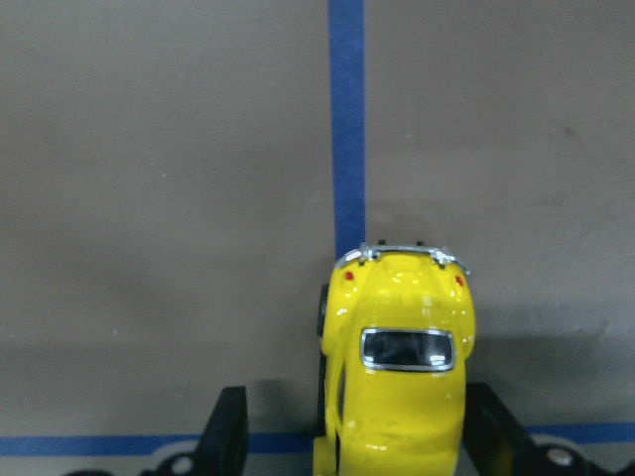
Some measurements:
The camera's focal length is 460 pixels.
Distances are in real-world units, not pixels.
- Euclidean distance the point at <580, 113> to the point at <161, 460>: 19 centimeters
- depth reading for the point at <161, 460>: 18 centimeters
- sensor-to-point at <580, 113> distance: 14 centimeters
